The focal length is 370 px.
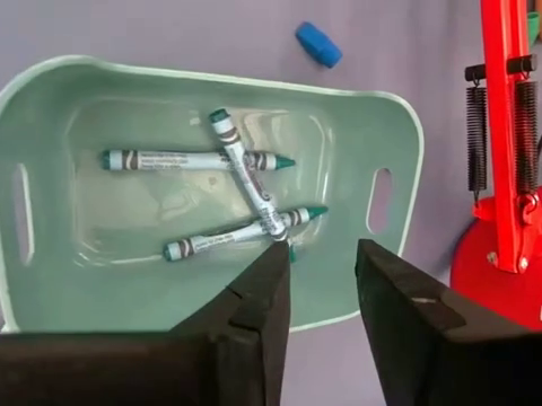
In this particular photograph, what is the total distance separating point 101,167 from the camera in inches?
6.47

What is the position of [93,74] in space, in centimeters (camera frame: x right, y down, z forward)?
(-6.1, -4.4, 12.8)

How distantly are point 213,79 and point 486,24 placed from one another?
136 mm

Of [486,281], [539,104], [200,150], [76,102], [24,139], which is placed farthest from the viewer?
[539,104]

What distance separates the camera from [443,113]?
23.4 centimetres

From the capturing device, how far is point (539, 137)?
281 mm

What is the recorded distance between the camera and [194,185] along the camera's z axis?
0.598 ft

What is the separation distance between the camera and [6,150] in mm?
106

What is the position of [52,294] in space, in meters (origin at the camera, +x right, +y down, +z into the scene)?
(-0.082, 0.035, 0.141)

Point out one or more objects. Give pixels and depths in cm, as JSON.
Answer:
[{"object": "teal tray", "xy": [31, 148], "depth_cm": 12.7}, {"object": "red lamp", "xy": [515, 135], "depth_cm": 17.8}]

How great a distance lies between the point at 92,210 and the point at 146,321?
0.057 metres

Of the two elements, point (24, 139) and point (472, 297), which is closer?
point (24, 139)

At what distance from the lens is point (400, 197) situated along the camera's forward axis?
16.9 cm

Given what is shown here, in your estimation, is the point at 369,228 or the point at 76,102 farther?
the point at 369,228

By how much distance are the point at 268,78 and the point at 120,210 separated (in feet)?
0.312

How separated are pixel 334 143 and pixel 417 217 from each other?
9.8cm

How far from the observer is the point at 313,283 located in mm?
191

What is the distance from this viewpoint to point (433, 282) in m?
0.075
